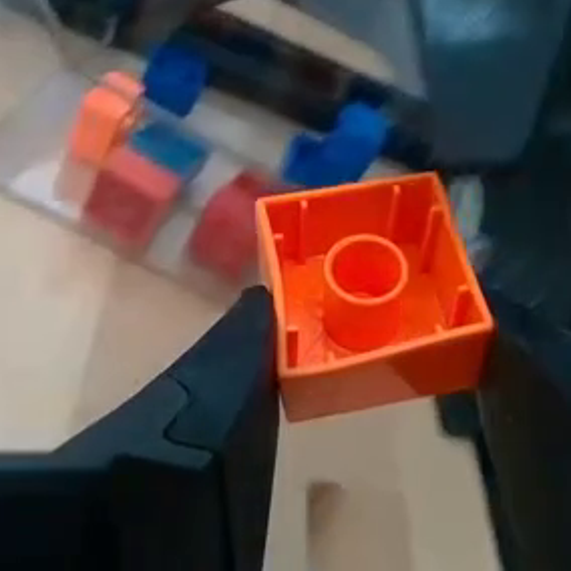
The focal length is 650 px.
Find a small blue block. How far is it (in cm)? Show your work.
Location: (177, 67)
Edge pixels: (148, 65), (200, 91)
Span in pixels = sqrt((200 - 148)**2 + (91 - 65)**2) = 58 px
Real span ~ 3.5 cm
Distance from the camera = focal length * real span / span in pixels = 650 * 3.5 / 58 = 39.2 cm
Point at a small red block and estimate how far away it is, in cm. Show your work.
Location: (137, 187)
Edge pixels: (109, 232), (151, 161)
Span in pixels = sqrt((151 - 109)**2 + (232 - 161)**2) = 82 px
Real span ~ 3.7 cm
Distance from the camera = focal length * real span / span in pixels = 650 * 3.7 / 82 = 29.3 cm
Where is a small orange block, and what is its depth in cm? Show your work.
Location: (107, 111)
Edge pixels: (91, 162), (120, 72)
Span in pixels = sqrt((120 - 91)**2 + (162 - 72)**2) = 95 px
Real span ~ 4.9 cm
Distance from the camera = focal length * real span / span in pixels = 650 * 4.9 / 95 = 33.5 cm
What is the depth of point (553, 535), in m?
0.07
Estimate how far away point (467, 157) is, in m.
0.09
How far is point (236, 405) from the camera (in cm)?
6.8
